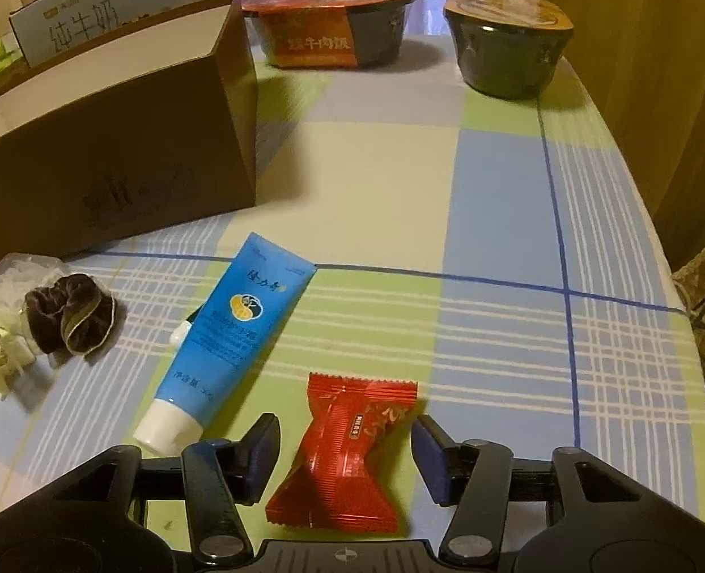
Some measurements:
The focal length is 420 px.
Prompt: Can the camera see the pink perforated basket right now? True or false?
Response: False.

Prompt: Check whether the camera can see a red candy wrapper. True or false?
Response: True.

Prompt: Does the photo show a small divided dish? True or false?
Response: False.

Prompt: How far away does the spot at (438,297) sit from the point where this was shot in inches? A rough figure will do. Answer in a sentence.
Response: I'd say 9 inches.

